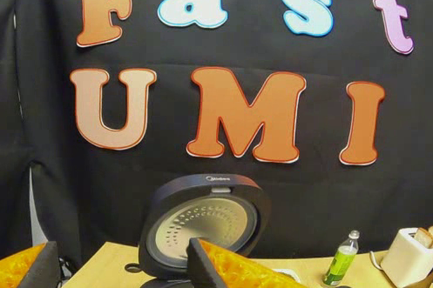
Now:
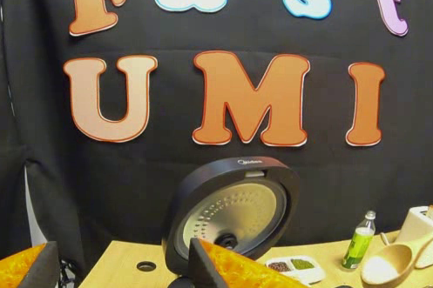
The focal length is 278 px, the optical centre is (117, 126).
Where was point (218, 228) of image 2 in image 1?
[190, 236]
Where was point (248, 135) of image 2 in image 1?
[241, 150]
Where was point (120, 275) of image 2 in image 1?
[107, 275]
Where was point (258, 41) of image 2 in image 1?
[256, 58]
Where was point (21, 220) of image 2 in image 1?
[23, 217]
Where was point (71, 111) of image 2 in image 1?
[75, 119]
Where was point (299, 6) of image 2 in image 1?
[299, 23]
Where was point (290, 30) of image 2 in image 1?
[289, 47]
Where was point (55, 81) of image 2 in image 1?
[61, 89]
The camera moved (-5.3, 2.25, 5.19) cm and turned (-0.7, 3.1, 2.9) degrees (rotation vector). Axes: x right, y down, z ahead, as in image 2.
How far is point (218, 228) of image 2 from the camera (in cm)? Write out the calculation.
Match in image 1: (190, 236)
Lens distortion: too large to triangulate
Depth by eye: about 42.9 cm
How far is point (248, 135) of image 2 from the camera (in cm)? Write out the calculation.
Match in image 1: (241, 150)
Lens distortion: too large to triangulate
Depth by eye: about 77.7 cm
